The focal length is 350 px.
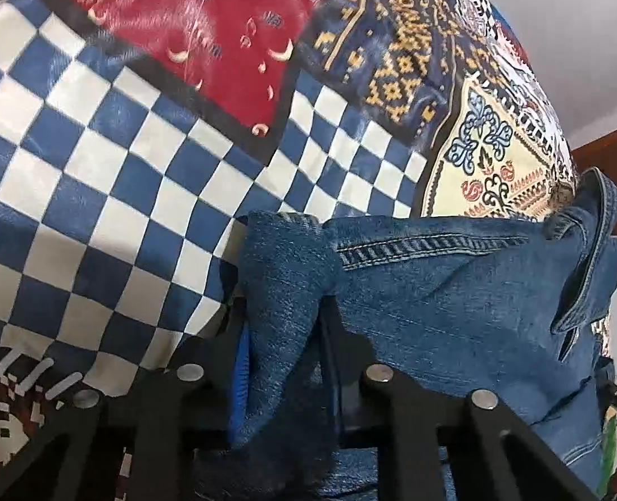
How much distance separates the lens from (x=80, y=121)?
0.074 m

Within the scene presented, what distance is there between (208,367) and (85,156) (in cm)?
6.5

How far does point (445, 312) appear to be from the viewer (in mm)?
138

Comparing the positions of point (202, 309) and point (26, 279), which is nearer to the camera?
point (26, 279)

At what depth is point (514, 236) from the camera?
168 mm

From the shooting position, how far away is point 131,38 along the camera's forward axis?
8.0 centimetres

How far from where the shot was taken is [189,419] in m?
0.067

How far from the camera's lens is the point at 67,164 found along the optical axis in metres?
0.074

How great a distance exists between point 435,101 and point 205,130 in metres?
0.128

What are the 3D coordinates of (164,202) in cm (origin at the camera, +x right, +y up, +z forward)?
(-4.3, 1.4, 9.6)

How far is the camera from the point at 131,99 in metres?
0.084

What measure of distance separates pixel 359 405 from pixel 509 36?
65.4 centimetres

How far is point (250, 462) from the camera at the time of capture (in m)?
0.095

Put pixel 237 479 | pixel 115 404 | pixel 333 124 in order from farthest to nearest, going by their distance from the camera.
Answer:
pixel 333 124 > pixel 237 479 > pixel 115 404

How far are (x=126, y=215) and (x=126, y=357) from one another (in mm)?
44

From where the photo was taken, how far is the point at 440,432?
0.068 metres

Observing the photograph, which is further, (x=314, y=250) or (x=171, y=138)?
(x=314, y=250)

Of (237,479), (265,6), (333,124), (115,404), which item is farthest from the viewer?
(333,124)

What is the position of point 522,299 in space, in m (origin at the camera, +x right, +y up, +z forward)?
(0.113, -0.028, 0.156)

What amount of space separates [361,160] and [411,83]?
54 mm

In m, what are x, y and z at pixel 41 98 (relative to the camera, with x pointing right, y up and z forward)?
(-0.070, 0.039, 0.064)

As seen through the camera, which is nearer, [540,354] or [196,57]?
[196,57]

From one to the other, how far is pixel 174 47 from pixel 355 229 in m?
0.094
